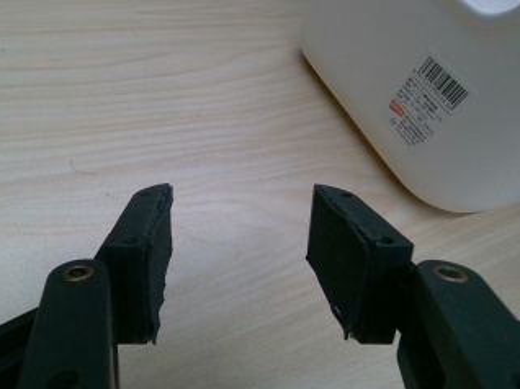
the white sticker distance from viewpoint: 15.3 centimeters
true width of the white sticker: 3.3 centimeters
